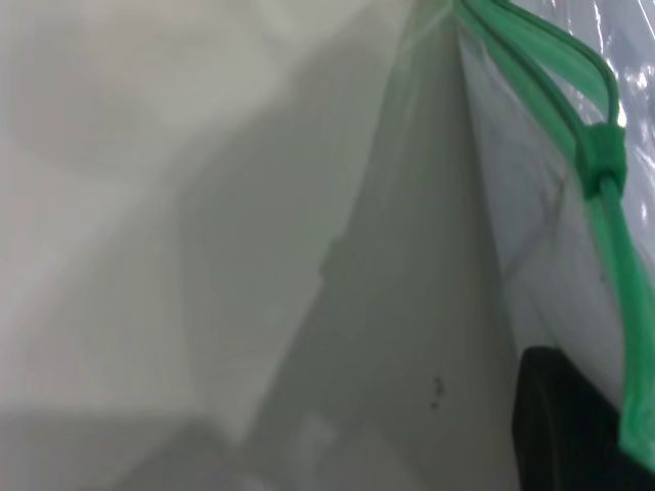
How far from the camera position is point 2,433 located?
0.116 meters

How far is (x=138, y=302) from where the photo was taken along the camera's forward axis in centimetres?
13.7

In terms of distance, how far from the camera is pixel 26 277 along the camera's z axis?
126 mm

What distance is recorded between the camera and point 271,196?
165mm

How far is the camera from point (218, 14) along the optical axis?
0.565 ft
